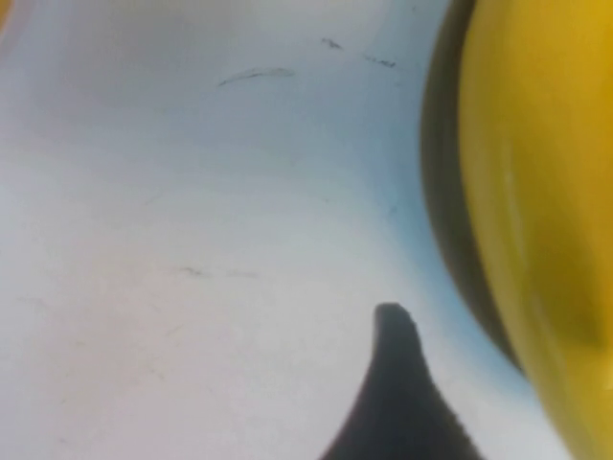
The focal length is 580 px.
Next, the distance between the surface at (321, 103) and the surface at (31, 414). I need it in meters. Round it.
My estimate is 0.16 m.
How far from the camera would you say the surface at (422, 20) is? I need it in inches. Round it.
The surface at (422, 20) sits about 7 in away.
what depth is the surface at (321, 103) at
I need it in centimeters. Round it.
Close to 18 cm.
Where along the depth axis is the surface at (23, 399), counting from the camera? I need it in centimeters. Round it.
22 cm from the camera.
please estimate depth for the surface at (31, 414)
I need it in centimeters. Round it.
About 22 cm.
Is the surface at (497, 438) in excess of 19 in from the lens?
no
